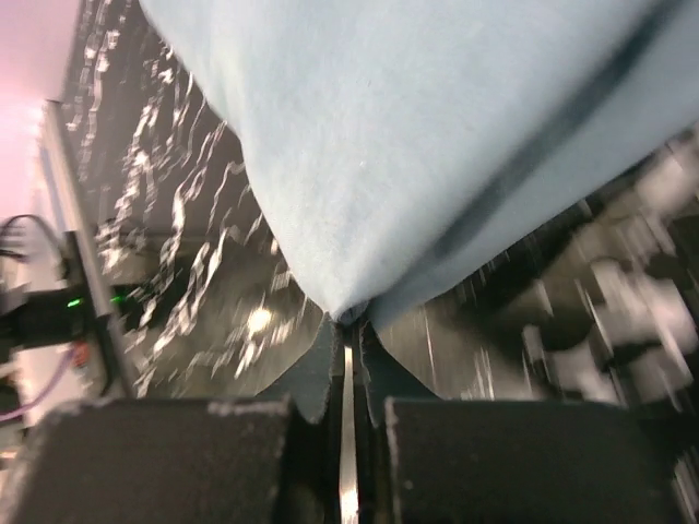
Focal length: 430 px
point <493, 237> camera distance - 14.1 cm
point <22, 310> camera distance - 43.1 cm
Distance (point <478, 139>, point <292, 210>) - 8.1 cm
